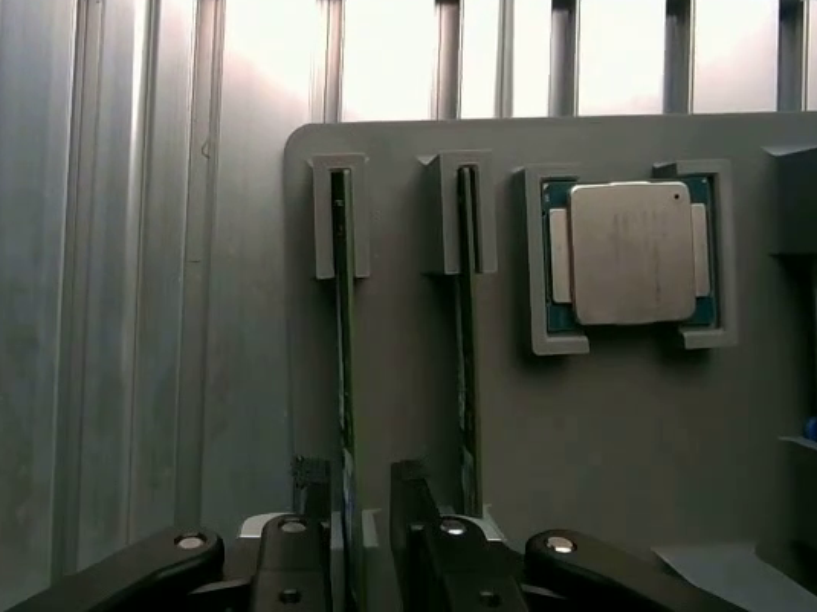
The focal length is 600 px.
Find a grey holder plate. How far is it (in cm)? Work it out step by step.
Position in the image: (636, 443)
Edge pixels: (292, 368), (809, 354)
Apparent size = √((809 − 292)² + (368 − 354)²) = 517 px
Physical size ≈ 17.0 cm
Distance from the camera = focal length × physical size ÷ apparent size = 600 × 17.0 ÷ 517 = 19.7 cm
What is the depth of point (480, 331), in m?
0.191
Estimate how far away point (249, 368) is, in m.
0.197
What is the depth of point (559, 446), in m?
0.192
